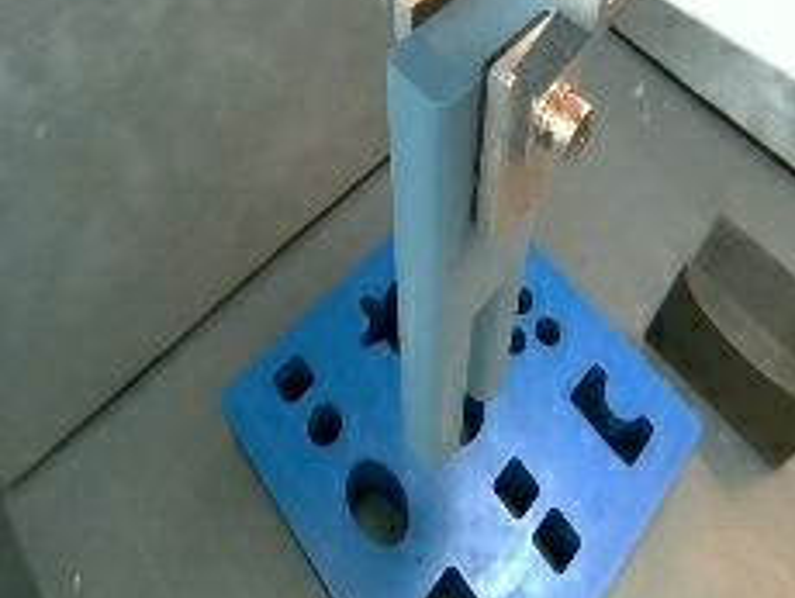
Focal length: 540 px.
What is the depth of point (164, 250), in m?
0.403
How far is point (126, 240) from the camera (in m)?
0.387
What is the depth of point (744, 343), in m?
0.440
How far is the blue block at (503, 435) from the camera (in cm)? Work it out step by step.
Actual size: about 23.0 cm
Opposite edges: (329, 592), (617, 334)
Size in the image = sqrt((617 - 329)^2 + (592 - 334)^2) = 387 px
Distance = focal length * actual size / size in the image = 540 * 23.0 / 387 = 32.1 cm
